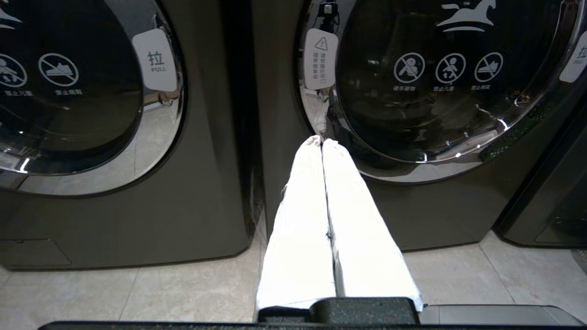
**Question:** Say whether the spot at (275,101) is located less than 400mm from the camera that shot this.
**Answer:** no

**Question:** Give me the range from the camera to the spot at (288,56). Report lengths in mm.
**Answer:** 497

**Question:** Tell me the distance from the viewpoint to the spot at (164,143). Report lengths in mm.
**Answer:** 584

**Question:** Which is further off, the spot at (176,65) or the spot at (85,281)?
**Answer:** spot at (85,281)

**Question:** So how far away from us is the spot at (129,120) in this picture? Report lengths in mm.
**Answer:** 555

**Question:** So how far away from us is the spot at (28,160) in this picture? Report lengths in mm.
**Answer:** 586

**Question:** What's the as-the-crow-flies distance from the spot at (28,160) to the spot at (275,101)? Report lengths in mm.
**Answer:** 500

